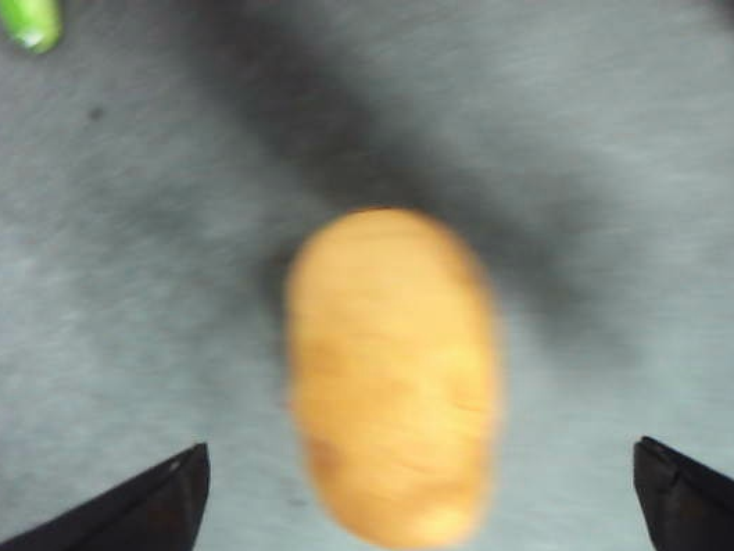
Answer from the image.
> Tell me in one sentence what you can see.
I see a blurry orange-brown potato lying on a grey surface, with my two dark gripper fingertips at the bottom corners of the view.
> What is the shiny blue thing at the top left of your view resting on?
The shiny thing at the top left is bright green, not blue, and it's on the grey surface.
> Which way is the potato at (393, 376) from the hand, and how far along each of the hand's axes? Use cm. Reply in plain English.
1 centimeter to the left, 1 centimeter up and 3 centimeters forward to reach the potato at (393, 376).
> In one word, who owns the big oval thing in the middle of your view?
Unknown
